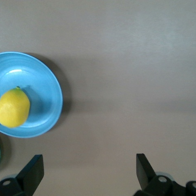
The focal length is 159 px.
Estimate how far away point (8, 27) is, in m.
0.336
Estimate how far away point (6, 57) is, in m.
0.340
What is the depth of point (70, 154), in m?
0.422
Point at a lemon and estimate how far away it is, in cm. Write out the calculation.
Position in the image: (13, 108)
Edge pixels: (1, 96), (25, 121)
Apparent span = √((25 - 1)² + (121 - 96)²) = 35 px
Actual span ≈ 7.2 cm
Depth = focal length × actual span / apparent span = 159 × 7.2 / 35 = 32.7 cm
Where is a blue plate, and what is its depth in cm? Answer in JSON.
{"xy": [46, 81], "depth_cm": 35.8}
